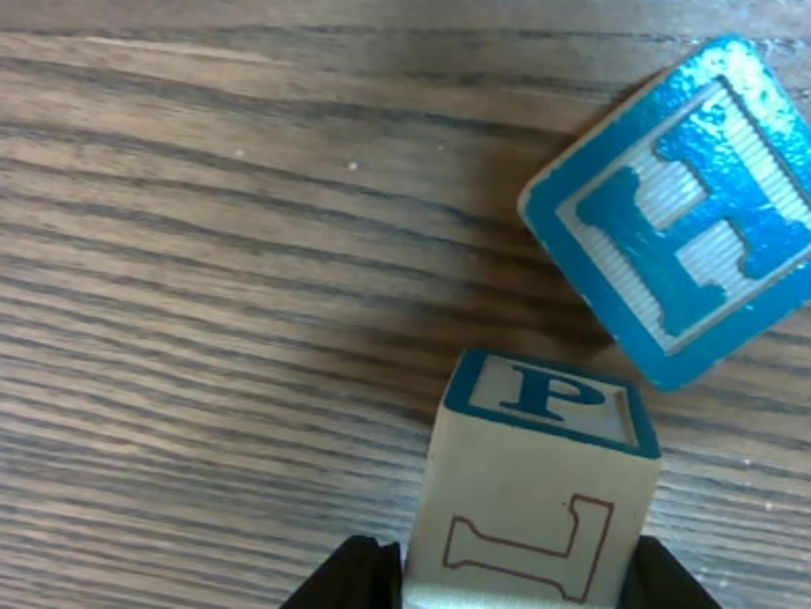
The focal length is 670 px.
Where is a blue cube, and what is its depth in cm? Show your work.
Pixel: (695, 215)
Endpoints: (620, 106), (772, 324)
Size in pixels = sqrt((772 - 620)^2 + (324 - 106)^2) = 266 px
Real size ≈ 3.0 cm
Distance = focal length * real size / size in pixels = 670 * 3.0 / 266 = 7.6 cm
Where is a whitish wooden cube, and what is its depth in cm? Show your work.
Pixel: (546, 454)
Endpoints: (427, 472), (642, 523)
Size in pixels = sqrt((642 - 427)^2 + (523 - 472)^2) = 221 px
Real size ≈ 2.8 cm
Distance = focal length * real size / size in pixels = 670 * 2.8 / 221 = 8.5 cm
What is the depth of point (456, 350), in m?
0.113
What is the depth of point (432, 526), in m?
0.087
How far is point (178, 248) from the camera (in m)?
0.113
